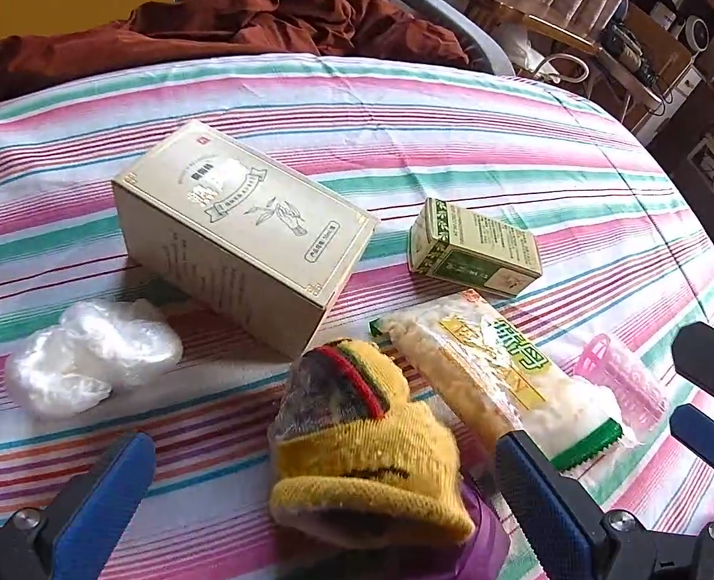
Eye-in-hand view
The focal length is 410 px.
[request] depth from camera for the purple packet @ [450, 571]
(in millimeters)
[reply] Roughly 109mm
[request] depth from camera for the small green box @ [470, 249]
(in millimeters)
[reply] Roughly 201mm
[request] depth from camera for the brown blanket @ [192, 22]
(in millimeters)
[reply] Roughly 340mm
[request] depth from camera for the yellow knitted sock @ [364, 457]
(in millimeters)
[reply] Roughly 114mm
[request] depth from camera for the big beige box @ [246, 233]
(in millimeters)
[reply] Roughly 139mm
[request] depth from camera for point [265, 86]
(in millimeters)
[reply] Roughly 270mm
